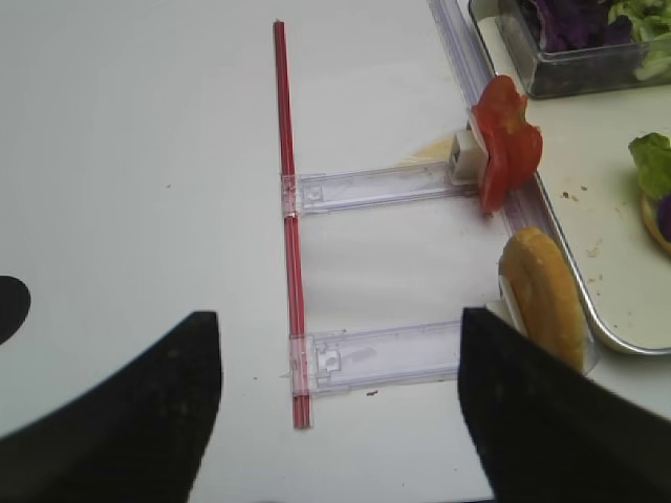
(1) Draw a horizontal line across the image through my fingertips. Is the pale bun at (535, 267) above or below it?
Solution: Above
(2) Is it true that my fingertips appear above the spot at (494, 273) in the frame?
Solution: No
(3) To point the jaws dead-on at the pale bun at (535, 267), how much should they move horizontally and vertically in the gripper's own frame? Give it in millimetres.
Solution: Right 102 mm / down 45 mm
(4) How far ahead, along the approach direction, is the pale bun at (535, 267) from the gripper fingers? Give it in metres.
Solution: 0.135 m
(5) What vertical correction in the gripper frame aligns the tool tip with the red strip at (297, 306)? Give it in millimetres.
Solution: Down 111 mm
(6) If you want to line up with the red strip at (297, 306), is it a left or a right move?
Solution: Left
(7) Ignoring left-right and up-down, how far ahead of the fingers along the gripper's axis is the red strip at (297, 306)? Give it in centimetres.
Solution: 20.9 cm
